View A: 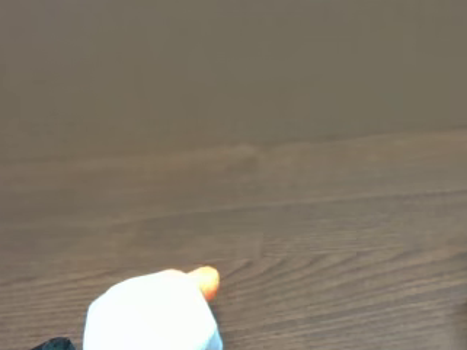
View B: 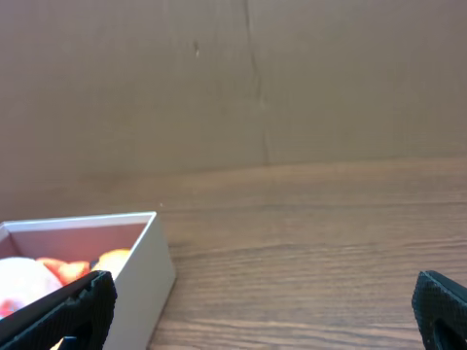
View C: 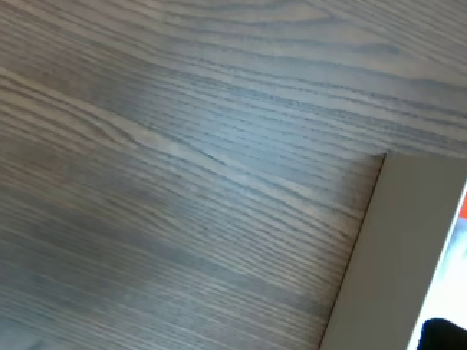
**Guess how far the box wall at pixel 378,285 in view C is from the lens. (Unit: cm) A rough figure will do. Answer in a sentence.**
From the lens, the box wall at pixel 378,285 in view C is about 30 cm away.

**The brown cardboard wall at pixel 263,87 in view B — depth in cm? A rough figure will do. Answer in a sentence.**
Measured from the camera, the brown cardboard wall at pixel 263,87 in view B is 58 cm away.

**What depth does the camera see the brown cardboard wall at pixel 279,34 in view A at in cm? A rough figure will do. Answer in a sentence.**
The depth of the brown cardboard wall at pixel 279,34 in view A is 55 cm.

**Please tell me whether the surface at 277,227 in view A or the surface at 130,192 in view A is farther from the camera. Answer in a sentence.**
Out of the surface at 277,227 in view A and the surface at 130,192 in view A, the one further from the camera is the surface at 130,192 in view A.

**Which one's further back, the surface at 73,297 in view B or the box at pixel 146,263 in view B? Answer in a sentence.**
Between the surface at 73,297 in view B and the box at pixel 146,263 in view B, the more distant from the lens is the box at pixel 146,263 in view B.

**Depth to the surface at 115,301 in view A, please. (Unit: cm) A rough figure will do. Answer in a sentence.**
In camera coordinates, the surface at 115,301 in view A has a depth of 27 cm.

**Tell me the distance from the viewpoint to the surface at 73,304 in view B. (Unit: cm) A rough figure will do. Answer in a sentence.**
The surface at 73,304 in view B sits 8 cm from the camera.

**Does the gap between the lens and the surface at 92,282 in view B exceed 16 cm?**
no

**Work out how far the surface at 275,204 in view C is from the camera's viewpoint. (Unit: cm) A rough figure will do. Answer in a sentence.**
Measured from the camera, the surface at 275,204 in view C is 34 cm away.

